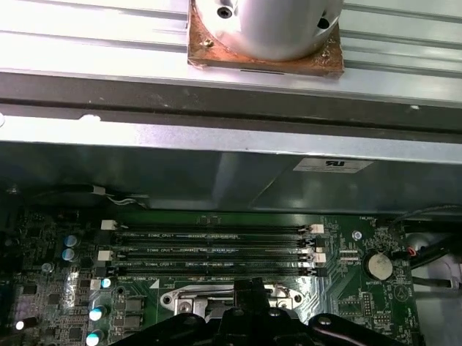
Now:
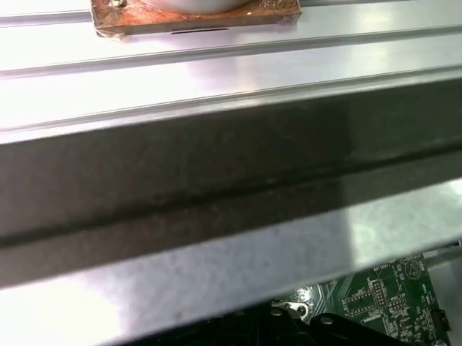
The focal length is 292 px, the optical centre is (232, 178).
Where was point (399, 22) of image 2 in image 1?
[428, 92]
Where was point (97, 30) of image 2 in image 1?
[189, 59]
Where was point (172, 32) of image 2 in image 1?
[241, 69]
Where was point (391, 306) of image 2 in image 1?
[376, 318]
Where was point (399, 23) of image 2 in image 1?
[427, 93]
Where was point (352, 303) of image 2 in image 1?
[342, 306]
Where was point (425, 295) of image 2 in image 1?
[409, 318]
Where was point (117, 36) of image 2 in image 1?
[201, 65]
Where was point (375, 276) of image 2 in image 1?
[366, 289]
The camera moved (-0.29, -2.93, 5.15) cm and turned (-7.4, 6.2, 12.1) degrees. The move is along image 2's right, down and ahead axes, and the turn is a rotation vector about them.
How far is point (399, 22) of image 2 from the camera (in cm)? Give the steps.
In image 1: (428, 92)
Lens distortion: small
With the camera's turn undone = (428, 92) rotated by (7.4, -6.2, -12.1) degrees = (369, 20)
Parallax in x = 369 - 399 = -30 px
Pixels from centre = 369 - 232 = 137 px
Depth = (focal length × move right - pixels from centre × move ahead) / parallax = (292 × (-0.29) - 137 × 5.15) / (-30) = (-84.68 - 705.55) / (-30) = -790.23 / (-30) = 26.3 cm
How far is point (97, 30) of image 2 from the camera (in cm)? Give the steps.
In image 1: (189, 59)
Lens distortion: small
With the camera's turn undone = (189, 59) rotated by (7.4, -6.2, -12.1) degrees = (122, 25)
Parallax in x = 122 - 97 = 25 px
Pixels from centre = 122 - 232 = -110 px
Depth = (focal length × move right - pixels from centre × move ahead) / parallax = (292 × (-0.29) - (-110) × 5.15) / 25 = (-84.68 - (-566.5)) / 25 = 481.82 / 25 = 19.3 cm
